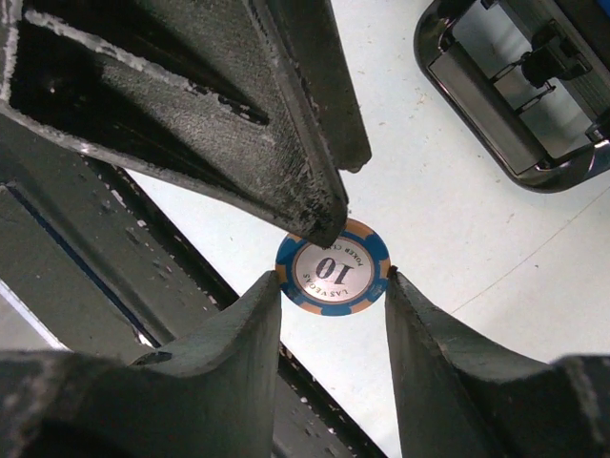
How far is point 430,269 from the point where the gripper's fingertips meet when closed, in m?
0.16

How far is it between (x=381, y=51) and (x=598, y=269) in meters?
0.21

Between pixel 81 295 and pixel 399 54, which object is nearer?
pixel 399 54

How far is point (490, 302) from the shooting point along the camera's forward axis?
28.1 centimetres

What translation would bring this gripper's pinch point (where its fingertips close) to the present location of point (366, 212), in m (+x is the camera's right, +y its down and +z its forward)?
(0.032, -0.029, 0.136)

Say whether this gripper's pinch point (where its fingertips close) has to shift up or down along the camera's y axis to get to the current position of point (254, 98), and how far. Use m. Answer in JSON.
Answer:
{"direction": "up", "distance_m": 0.047}

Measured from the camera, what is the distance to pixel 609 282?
10.45 inches

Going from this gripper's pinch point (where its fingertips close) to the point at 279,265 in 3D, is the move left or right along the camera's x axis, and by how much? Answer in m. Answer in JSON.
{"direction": "left", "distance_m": 0.019}

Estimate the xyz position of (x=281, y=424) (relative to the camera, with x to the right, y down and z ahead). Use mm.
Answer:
(-18, 152, 320)

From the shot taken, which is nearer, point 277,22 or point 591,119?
point 277,22

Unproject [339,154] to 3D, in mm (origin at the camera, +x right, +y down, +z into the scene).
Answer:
(14, -29, 157)

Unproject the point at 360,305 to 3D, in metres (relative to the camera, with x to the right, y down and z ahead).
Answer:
(0.020, 0.027, 0.144)

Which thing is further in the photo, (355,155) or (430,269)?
(430,269)

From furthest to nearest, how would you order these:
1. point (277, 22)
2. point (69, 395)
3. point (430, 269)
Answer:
point (430, 269), point (277, 22), point (69, 395)

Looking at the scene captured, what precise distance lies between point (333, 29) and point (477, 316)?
0.23 m

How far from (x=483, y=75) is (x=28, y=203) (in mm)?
333

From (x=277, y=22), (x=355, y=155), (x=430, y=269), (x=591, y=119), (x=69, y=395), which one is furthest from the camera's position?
(x=430, y=269)

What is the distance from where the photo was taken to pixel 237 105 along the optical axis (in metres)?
0.10

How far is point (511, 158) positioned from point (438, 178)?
0.05m

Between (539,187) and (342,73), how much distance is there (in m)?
0.17

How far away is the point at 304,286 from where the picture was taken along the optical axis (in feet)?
0.47

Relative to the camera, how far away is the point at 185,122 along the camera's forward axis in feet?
0.33

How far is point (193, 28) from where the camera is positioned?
0.297ft

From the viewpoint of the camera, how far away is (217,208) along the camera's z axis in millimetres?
301

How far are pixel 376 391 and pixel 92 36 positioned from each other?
0.29 meters

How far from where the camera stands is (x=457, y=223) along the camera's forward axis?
27.6cm

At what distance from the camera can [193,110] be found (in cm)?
9.9
